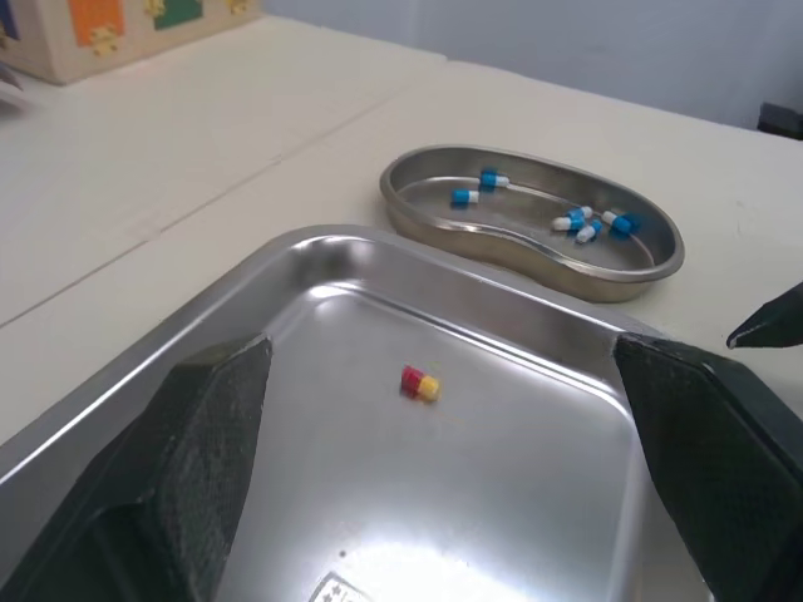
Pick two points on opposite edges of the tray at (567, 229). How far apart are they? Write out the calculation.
True size: about 17.9 cm
Edge pixels: (389, 166), (677, 268)
Apparent size = sqrt((677 - 389)^2 + (268 - 166)^2) = 306 px
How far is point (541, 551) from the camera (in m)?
0.17
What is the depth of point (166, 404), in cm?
6.8
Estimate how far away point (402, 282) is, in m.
0.25
